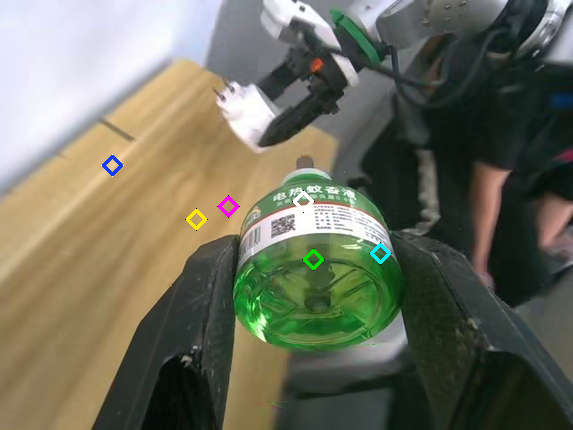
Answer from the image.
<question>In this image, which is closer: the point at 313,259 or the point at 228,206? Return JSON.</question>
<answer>{"estimate": "point at 313,259"}</answer>
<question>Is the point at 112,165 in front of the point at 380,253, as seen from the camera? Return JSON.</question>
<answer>{"estimate": false}</answer>
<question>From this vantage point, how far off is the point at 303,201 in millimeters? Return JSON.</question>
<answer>{"estimate_mm": 89}</answer>
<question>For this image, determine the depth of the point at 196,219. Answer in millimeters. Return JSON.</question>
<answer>{"estimate_mm": 377}</answer>
